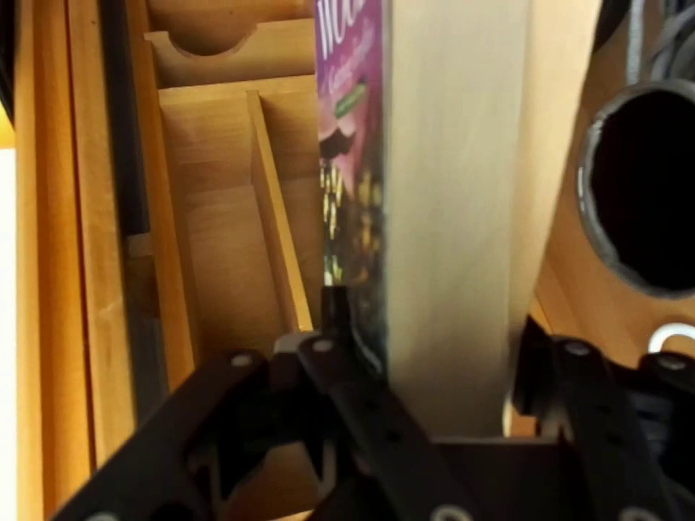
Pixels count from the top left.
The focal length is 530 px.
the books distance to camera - 0.110 m
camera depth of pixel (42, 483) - 0.270 m
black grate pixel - not in view
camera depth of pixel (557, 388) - 0.107 m
